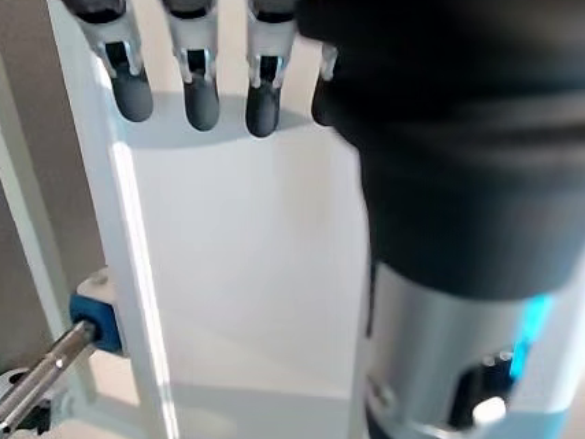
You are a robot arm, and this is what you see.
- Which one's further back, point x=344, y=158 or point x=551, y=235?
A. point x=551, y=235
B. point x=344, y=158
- B
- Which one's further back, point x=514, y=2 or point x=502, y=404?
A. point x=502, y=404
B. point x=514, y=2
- A
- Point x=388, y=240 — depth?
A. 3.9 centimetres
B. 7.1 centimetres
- B
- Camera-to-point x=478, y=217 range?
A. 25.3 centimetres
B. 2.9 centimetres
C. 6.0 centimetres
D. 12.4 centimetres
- C
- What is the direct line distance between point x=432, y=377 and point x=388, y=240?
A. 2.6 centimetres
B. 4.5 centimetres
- A
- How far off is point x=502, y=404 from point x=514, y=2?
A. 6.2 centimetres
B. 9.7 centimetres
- A
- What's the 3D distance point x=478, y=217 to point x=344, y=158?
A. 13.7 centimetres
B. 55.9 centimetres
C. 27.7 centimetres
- A
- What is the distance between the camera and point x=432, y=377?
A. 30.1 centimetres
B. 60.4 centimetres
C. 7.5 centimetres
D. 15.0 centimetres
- C
